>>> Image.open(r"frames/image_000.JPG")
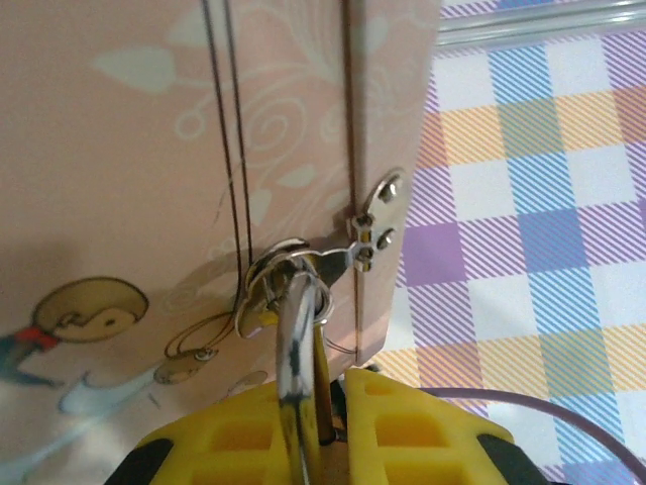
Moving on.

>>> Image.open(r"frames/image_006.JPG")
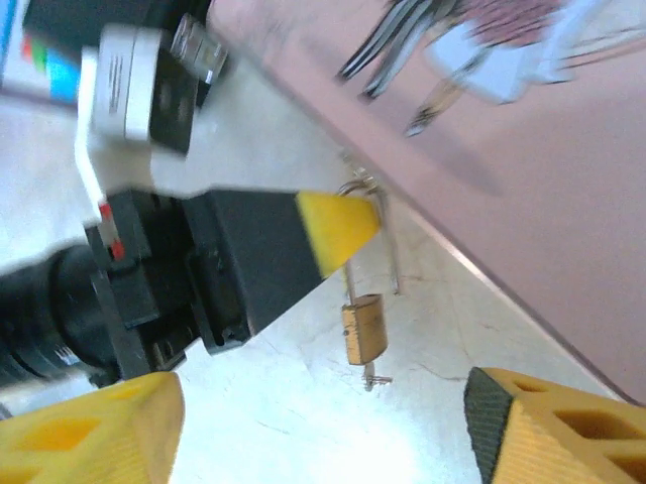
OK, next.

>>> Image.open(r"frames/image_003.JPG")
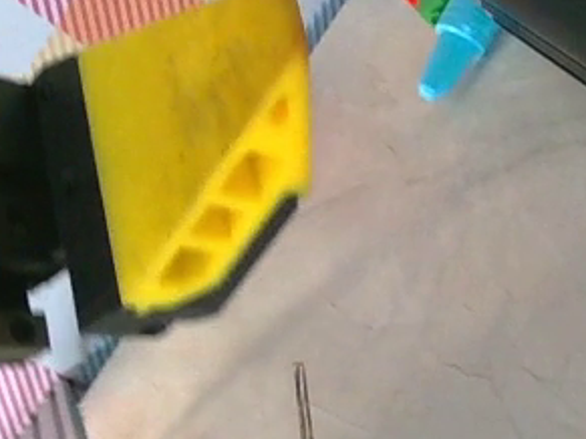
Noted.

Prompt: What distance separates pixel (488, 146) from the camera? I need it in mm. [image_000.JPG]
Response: The depth is 610mm.

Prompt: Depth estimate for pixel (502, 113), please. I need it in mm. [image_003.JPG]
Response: Roughly 417mm.

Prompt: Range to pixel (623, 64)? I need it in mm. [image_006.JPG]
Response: Maybe 105mm.

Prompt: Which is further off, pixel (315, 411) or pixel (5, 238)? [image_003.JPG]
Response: Looks like pixel (315, 411).

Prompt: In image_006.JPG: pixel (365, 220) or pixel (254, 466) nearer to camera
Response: I'd say pixel (365, 220).

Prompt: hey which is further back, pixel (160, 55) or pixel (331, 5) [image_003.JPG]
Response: Pixel (331, 5).

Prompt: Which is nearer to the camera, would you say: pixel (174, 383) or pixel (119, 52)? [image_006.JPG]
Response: Pixel (174, 383) is closest.

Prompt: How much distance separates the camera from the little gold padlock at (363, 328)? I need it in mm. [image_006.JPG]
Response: Maybe 170mm.

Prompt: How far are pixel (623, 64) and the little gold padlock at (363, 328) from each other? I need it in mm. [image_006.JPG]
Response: It's about 123mm.

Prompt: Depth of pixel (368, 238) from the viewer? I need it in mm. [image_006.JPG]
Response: The camera is 162mm from pixel (368, 238).

